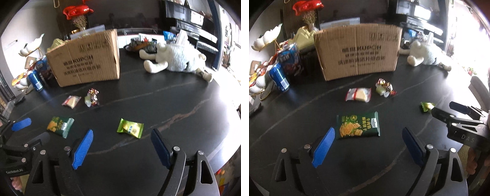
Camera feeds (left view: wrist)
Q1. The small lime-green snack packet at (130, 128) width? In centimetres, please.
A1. The small lime-green snack packet at (130, 128): about 2.6 cm.

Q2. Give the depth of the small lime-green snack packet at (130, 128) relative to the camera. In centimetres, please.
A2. It's roughly 17.2 cm from the lens.

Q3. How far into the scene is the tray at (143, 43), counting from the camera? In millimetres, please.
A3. Estimated at 374 mm.

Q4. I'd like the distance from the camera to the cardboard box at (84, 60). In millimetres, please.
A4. It's about 228 mm away.

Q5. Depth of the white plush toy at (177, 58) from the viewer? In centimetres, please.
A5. Maybe 25.6 cm.

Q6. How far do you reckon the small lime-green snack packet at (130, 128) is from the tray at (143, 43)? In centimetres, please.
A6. About 40.1 cm, straight-line.

